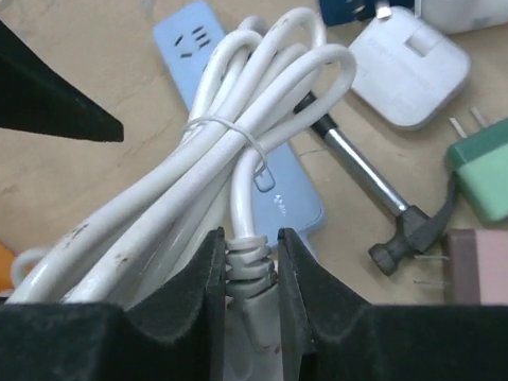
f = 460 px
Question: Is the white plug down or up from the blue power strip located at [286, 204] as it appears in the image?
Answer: up

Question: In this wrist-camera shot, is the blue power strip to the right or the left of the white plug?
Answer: left

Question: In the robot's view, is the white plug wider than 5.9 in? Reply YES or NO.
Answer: NO

